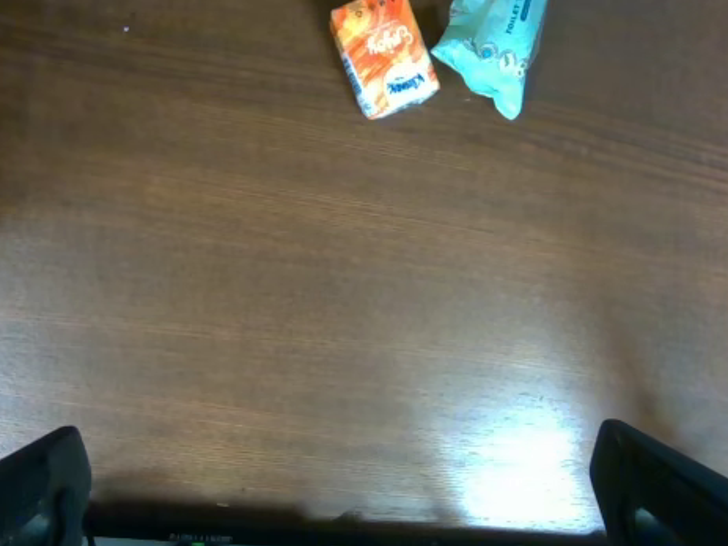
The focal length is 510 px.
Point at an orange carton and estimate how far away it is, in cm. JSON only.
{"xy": [376, 32], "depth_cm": 34.0}
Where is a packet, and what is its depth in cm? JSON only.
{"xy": [488, 47], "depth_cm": 33.6}
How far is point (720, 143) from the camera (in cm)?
42.2
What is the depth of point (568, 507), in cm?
44.3
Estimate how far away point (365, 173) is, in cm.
37.9
